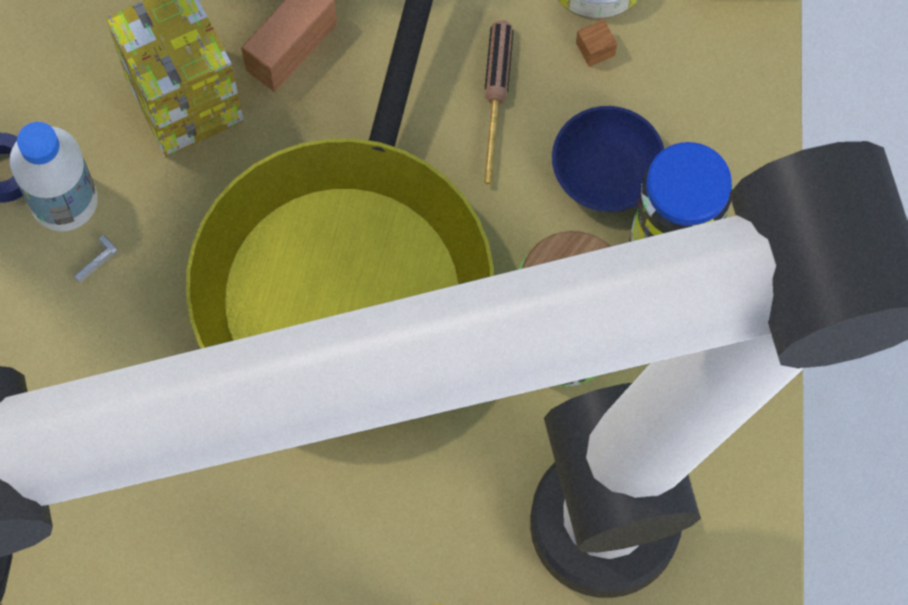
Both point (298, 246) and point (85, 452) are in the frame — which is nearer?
point (85, 452)

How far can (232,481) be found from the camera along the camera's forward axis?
1728 millimetres

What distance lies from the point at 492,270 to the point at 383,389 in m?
0.523

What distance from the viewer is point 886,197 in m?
1.171

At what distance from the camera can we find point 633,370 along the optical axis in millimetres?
1757

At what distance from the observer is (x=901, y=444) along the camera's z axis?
268.7cm

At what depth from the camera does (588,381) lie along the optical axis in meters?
1.754

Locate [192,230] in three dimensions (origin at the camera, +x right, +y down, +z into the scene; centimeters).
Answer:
(-21.0, -5.8, 179.4)

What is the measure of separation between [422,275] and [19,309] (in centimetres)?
32.1

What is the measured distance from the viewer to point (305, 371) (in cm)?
123.0

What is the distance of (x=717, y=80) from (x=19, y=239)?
583 mm

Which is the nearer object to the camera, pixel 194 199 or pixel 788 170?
pixel 788 170

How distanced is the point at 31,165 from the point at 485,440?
0.408 m

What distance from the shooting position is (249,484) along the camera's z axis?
1727 millimetres

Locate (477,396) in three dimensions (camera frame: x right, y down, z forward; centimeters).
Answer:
(1.3, 5.2, 122.6)

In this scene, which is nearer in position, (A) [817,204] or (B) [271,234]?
(A) [817,204]

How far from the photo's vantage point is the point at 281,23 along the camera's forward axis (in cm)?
180.0
